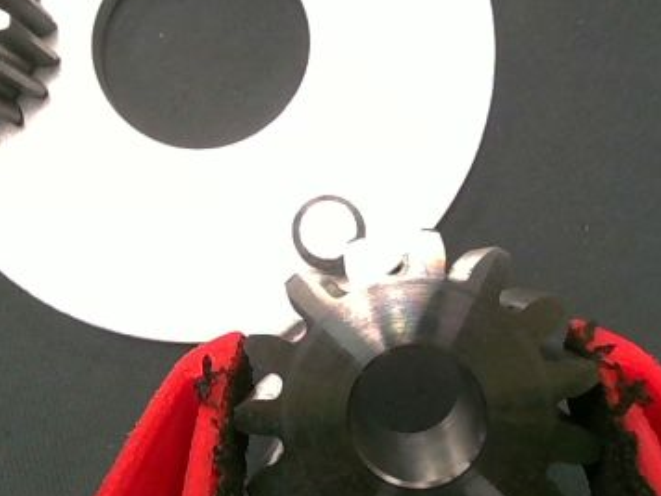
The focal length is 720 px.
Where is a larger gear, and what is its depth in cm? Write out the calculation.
Position in the image: (422, 485)
Edge pixels: (252, 478), (595, 367)
Span in the image = √((595 - 252)² + (478 - 367)²) = 361 px
True span ≈ 4.1 cm
Depth = focal length × true span / span in the image = 720 × 4.1 / 361 = 8.2 cm
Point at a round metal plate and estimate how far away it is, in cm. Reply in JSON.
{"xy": [145, 238], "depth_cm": 16.8}
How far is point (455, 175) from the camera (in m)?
0.17
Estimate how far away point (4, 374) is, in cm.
16.9
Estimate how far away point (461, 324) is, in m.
0.08
